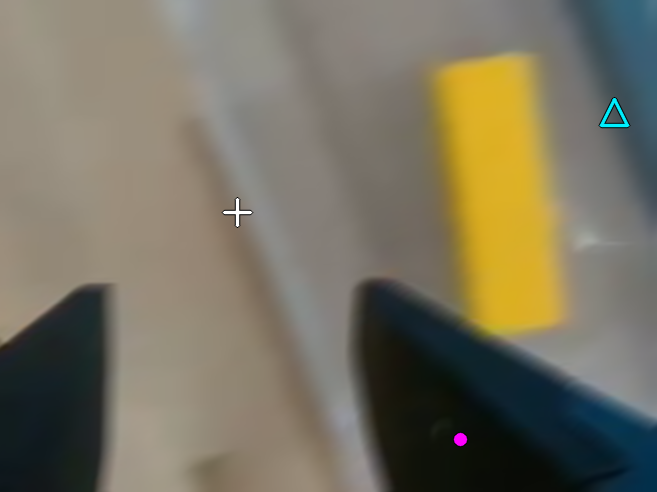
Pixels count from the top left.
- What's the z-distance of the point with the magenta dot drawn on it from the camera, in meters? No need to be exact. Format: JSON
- {"result_m": 0.08}
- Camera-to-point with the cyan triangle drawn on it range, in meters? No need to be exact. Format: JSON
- {"result_m": 0.31}
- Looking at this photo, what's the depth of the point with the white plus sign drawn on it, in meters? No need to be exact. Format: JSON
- {"result_m": 0.29}
